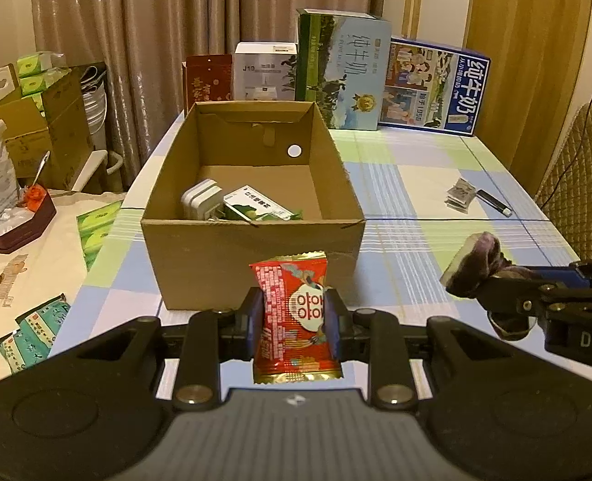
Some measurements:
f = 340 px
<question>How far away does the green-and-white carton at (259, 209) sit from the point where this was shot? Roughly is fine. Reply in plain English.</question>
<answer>Its depth is about 19 inches.</answer>
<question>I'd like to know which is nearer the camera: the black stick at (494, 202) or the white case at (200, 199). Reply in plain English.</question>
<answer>I'd say the white case.</answer>
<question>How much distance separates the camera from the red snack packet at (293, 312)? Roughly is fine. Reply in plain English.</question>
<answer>Roughly 6 inches.</answer>
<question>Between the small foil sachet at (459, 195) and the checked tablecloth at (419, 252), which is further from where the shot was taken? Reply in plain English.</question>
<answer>The more distant is the small foil sachet.</answer>
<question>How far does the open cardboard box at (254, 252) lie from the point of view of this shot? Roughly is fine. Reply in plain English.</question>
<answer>13 inches or so.</answer>
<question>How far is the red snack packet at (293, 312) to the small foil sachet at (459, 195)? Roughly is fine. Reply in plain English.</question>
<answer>Roughly 21 inches in a straight line.</answer>
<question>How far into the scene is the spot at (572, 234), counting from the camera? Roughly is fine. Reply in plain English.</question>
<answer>I'd say 33 inches.</answer>
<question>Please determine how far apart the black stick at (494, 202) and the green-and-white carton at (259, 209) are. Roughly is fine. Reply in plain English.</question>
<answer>18 inches or so.</answer>
